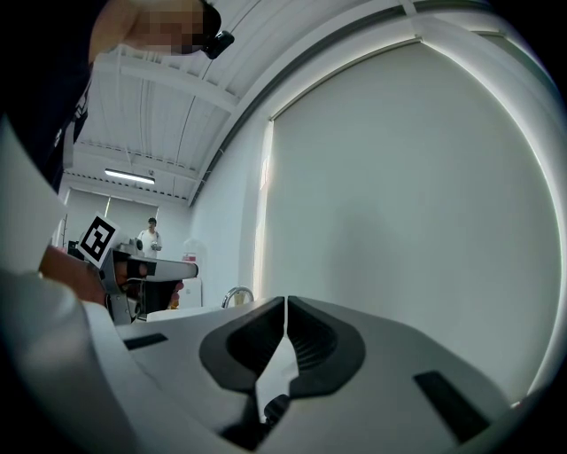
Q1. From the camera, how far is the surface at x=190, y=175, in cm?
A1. Around 247.7 cm.

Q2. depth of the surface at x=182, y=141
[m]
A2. Its depth is about 1.691 m.

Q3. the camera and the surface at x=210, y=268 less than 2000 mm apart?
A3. Yes.

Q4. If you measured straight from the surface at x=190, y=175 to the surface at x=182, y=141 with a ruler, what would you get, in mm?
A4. roughly 916 mm

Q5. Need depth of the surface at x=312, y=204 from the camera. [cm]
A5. Estimated at 68.9 cm.

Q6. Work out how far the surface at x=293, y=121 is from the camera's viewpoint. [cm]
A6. Around 95.1 cm.

